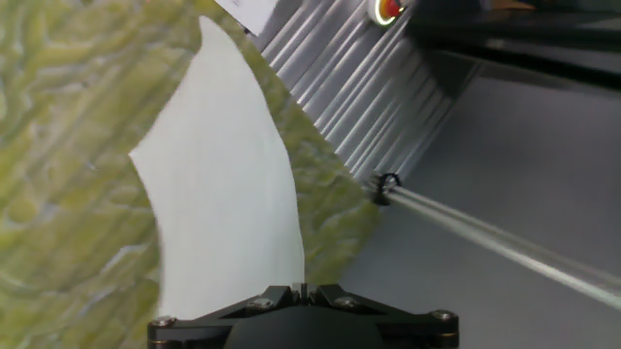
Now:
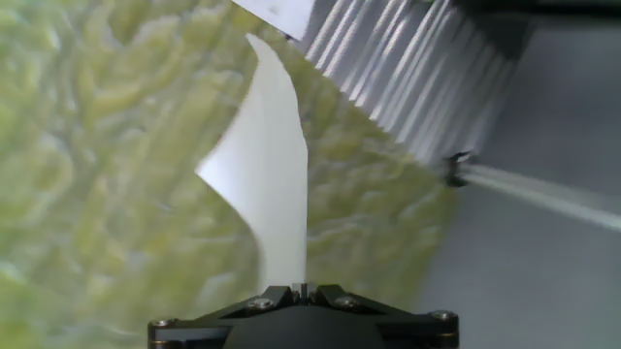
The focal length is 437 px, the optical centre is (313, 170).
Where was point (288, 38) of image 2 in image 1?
[247, 31]
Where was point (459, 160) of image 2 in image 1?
[387, 180]
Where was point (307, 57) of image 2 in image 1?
[263, 54]
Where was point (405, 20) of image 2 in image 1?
[359, 40]
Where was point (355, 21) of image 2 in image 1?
[313, 31]
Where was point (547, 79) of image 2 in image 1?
[479, 124]
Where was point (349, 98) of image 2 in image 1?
[297, 101]
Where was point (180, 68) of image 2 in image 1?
[135, 35]
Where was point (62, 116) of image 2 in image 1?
[6, 57]
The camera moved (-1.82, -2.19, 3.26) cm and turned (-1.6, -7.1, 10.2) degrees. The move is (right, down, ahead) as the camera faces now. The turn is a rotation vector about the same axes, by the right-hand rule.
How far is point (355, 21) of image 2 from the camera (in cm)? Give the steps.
Same point in image 1: (313, 31)
Lens distortion: small
With the camera's turn undone = (313, 31) rotated by (1.6, 7.1, -10.2) degrees = (341, 14)
Disparity in x = 341 − 355 = -14 px
Pixels from centre = 341 − 313 = 28 px
Depth = (focal length × move right − pixels from centre × move ahead) / disparity = (437 × (-1.82) − 28 × 3.26) / (-14) = (-795.34 − 91.28) / (-14) = -886.62 / (-14) = 63.3 cm
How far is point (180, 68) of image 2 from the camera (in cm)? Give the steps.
Same point in image 1: (135, 35)
Lens distortion: small
With the camera's turn undone = (135, 35) rotated by (1.6, 7.1, -10.2) degrees = (173, 56)
Disparity in y = 56 − 68 = -12 px
Pixels from centre = 56 − 170 = -114 px
Depth = (focal length × move down − pixels from centre × move ahead) / disparity = (437 × (-2.19) − (-114) × 3.26) / (-12) = (-957.03 − (-371.64)) / (-12) = -585.39 / (-12) = 48.8 cm
